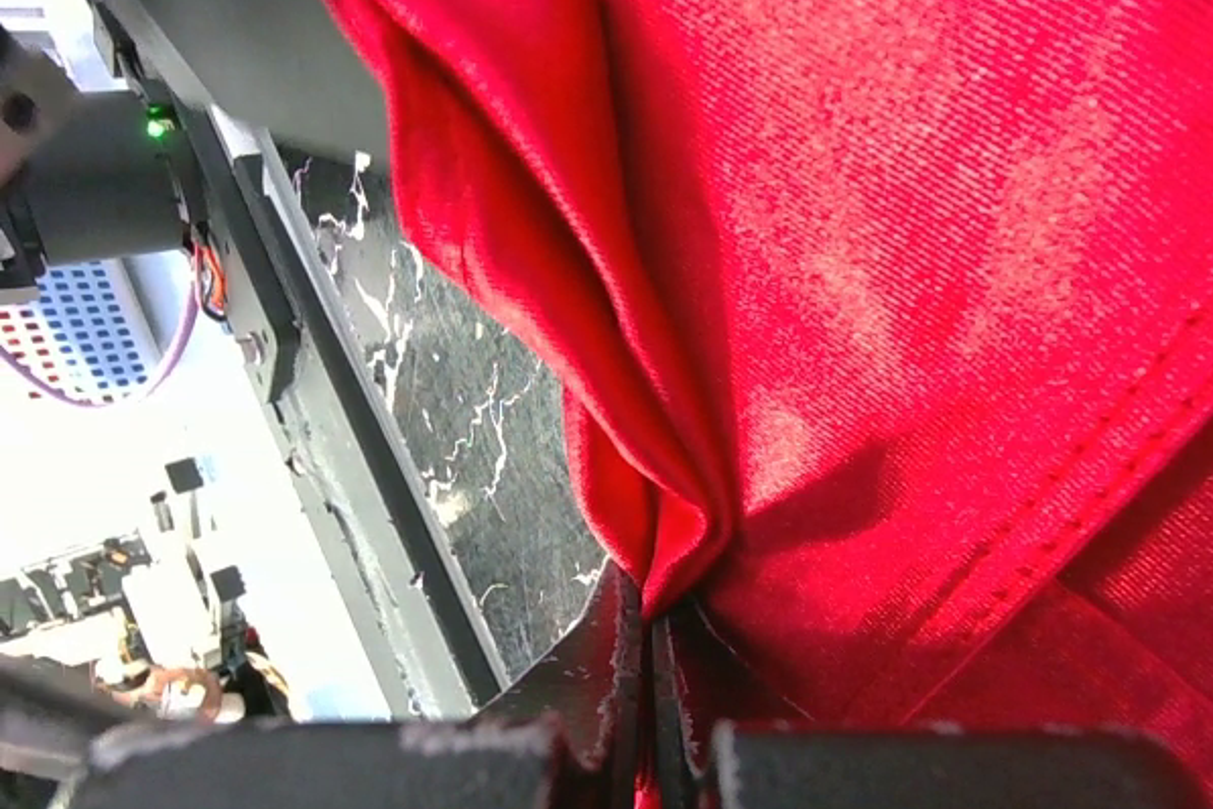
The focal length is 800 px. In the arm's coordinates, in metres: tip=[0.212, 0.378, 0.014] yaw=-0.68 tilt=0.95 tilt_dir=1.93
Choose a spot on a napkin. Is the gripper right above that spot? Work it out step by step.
Napkin: pixel (935, 281)
Where the gripper would land: (648, 577)
Offset right in the image: about 0.050 m
Offset up in the image: about 0.062 m
Image right, in the arm's axes = (cos(yaw), sin(yaw)) = (cos(-0.68), sin(-0.68)) = (0.778, -0.629)
Image up, in the arm's axes = (-sin(yaw), cos(yaw)) = (0.629, 0.778)
Move = offset right * image right + offset up * image up = 0.050 * (0.778, -0.629) + 0.062 * (0.629, 0.778) = (0.078, 0.017) m
Goal = tip + move = (0.212, 0.378) + (0.078, 0.017) = (0.290, 0.395) m
Distance to move = sqrt(0.078^2 + 0.017^2) = 0.080 m
Lined up (within 0.02 m)? 0.080 >= 0.02, so no
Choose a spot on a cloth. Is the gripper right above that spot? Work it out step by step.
Cloth: pixel (655, 588)
Where the gripper would land: (648, 577)
Offset right in the image: about 0.018 m
Offset up in the image: about 0.012 m
Image right, in the arm's axes = (cos(yaw), sin(yaw)) = (cos(-0.68), sin(-0.68)) = (0.778, -0.629)
Image up, in the arm's axes = (-sin(yaw), cos(yaw)) = (0.629, 0.778)
Move = offset right * image right + offset up * image up = 0.018 * (0.778, -0.629) + 0.012 * (0.629, 0.778) = (0.022, -0.002) m
Goal = tip + move = (0.212, 0.378) + (0.022, -0.002) = (0.234, 0.376) m
Distance to move = sqrt(0.022^2 + (-0.002)^2) = 0.022 m
Lined up (within 0.02 m)? 0.022 >= 0.02, so no
